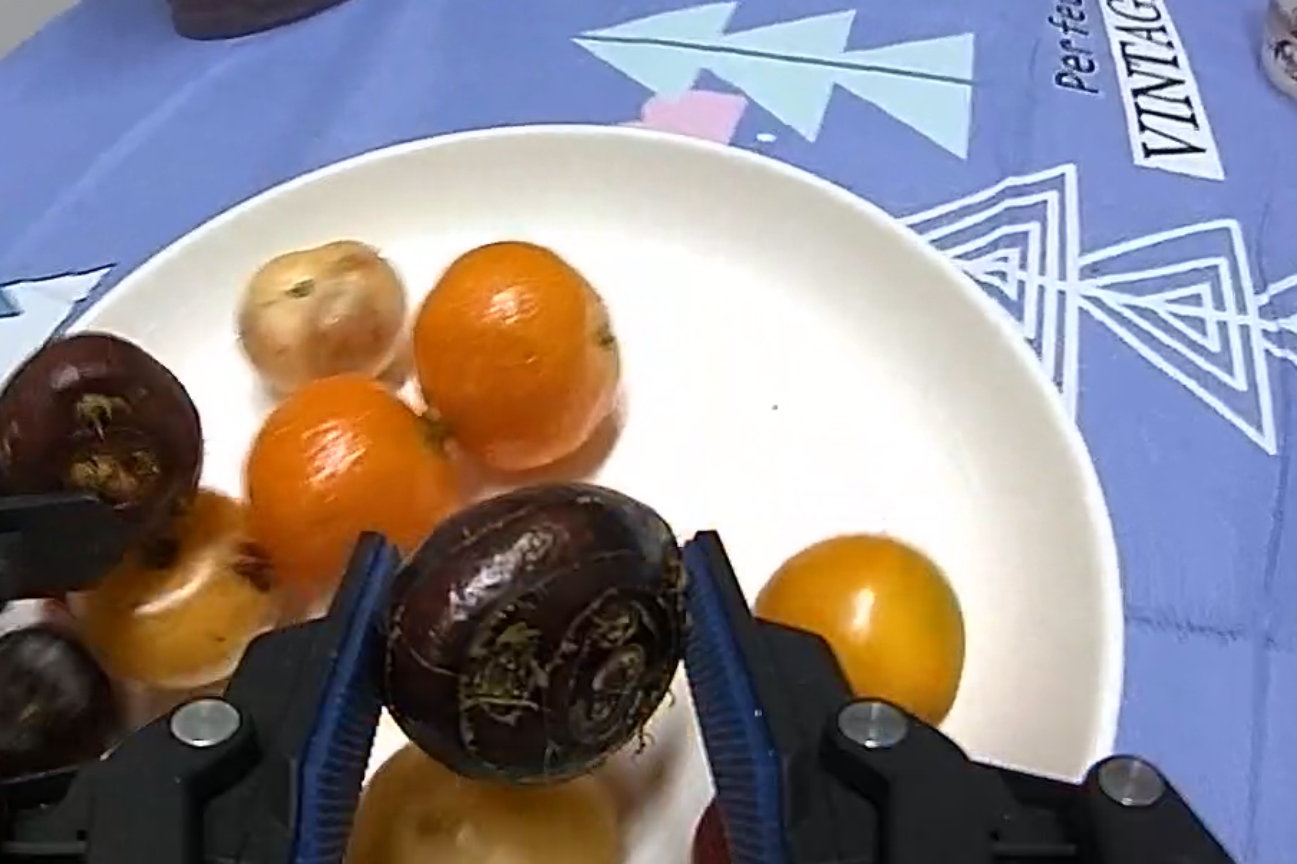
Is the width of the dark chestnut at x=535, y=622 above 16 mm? yes
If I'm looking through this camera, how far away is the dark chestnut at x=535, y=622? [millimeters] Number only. 94
